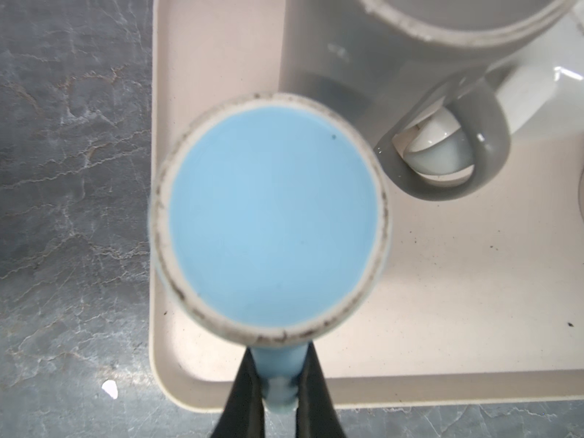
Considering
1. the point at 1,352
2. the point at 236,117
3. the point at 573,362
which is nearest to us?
the point at 236,117

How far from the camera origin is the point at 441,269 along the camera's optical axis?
0.17 metres

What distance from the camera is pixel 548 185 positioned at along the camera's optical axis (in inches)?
7.14

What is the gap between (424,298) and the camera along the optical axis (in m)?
0.17

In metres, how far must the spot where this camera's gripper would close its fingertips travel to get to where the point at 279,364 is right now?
0.03

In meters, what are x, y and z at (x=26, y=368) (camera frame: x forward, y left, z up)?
(0.155, 0.172, -0.091)

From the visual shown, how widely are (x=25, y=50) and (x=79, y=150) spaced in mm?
75

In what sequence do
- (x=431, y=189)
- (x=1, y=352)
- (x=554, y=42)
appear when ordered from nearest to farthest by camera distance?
(x=554, y=42), (x=431, y=189), (x=1, y=352)

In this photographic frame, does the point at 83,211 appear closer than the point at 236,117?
No

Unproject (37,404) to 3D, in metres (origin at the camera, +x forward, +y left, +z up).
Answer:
(0.155, 0.164, -0.111)

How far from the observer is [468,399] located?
0.16 meters

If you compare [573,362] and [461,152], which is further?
[573,362]

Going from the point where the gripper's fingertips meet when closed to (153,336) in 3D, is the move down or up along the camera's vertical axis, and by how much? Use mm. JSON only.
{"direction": "down", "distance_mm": 20}

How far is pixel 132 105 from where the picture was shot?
162mm

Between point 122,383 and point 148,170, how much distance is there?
0.13m

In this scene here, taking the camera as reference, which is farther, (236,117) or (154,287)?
(154,287)

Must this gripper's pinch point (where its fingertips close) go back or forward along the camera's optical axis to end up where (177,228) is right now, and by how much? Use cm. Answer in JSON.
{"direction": "back", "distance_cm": 4.1}

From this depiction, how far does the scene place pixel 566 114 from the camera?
0.10 metres

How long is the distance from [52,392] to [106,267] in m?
0.08

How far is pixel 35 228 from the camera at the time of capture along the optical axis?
0.16m

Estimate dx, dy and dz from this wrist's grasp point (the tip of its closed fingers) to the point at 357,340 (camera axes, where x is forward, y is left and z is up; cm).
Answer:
(7.4, -4.9, -2.8)

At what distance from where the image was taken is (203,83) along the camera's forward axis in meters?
0.16

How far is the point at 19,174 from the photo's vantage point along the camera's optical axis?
15.5 centimetres

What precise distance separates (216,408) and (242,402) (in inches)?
4.35

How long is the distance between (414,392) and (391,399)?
16mm

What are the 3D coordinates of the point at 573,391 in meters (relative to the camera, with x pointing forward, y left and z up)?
(0.171, -0.180, -0.103)

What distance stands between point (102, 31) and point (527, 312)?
1.129ft
